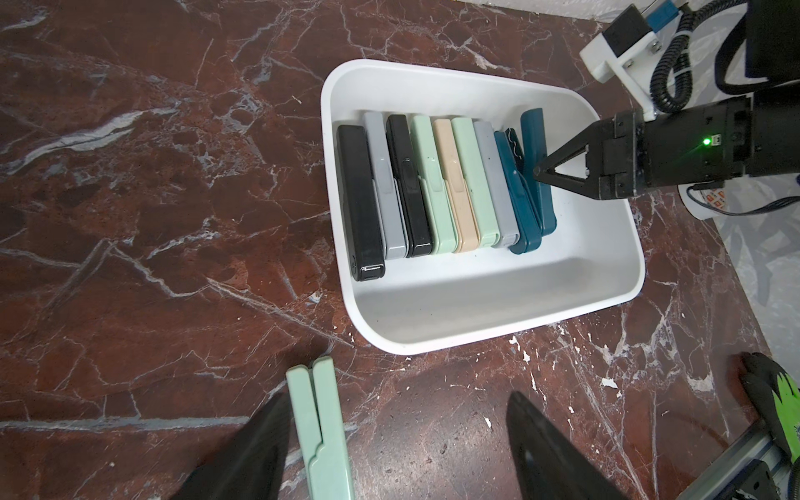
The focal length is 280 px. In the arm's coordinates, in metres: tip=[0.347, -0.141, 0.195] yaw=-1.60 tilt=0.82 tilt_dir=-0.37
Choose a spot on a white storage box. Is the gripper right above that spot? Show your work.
White storage box: pixel (451, 299)
Spot straight below the gripper: (336, 366)
Gap right in the image ≈ 0.124 m
Gap up in the image ≈ 0.060 m
Image right, in the arm's axes = (cos(yaw), sin(yaw)) = (cos(-1.60), sin(-1.60)) = (-0.029, -1.000)
Image up, in the arm's axes = (-sin(yaw), cos(yaw)) = (1.000, -0.029)
Move = gap right × image right + gap up × image up = 0.124 × (-0.029, -1.000) + 0.060 × (1.000, -0.029) = (0.056, -0.126) m
Target = tip + move = (0.347, -0.141) + (0.056, -0.126) = (0.403, -0.267) m
Length of the move = √(0.056² + (-0.126)²) = 0.138 m
Lined up (within 0.02 m)? 0.138 ≥ 0.02, so no
